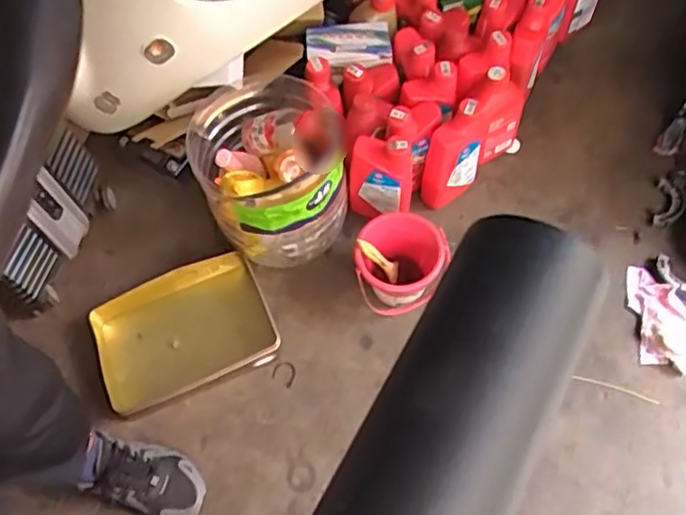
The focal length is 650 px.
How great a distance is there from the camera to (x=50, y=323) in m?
1.26

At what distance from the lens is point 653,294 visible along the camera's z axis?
1190 millimetres

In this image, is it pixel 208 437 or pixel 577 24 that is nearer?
pixel 208 437

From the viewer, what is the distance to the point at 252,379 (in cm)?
117.5

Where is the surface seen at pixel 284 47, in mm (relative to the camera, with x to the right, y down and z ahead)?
(-115, -414, 1278)

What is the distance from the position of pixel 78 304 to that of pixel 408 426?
4.235 ft

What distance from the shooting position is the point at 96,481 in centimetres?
100.3

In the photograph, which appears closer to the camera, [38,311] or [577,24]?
[38,311]

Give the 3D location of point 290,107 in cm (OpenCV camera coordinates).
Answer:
(-9.4, -26.7, 115.1)

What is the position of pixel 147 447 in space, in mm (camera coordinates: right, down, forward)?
(-330, 321, 1095)

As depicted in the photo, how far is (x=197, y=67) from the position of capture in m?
1.18

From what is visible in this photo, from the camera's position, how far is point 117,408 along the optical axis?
1120 millimetres

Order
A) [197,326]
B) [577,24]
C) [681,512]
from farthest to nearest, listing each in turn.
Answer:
1. [577,24]
2. [197,326]
3. [681,512]

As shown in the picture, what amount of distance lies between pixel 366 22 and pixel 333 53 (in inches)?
4.19

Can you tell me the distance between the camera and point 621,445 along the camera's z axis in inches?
43.72

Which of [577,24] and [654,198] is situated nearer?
[654,198]

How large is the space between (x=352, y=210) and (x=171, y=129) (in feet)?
1.26

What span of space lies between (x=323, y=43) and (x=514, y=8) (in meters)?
0.40

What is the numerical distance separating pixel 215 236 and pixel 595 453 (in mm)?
792

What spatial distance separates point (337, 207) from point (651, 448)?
68.7cm

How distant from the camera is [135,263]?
4.342 ft

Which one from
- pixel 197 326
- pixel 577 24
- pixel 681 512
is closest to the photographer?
pixel 681 512

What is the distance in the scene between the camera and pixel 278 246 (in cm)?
116.6
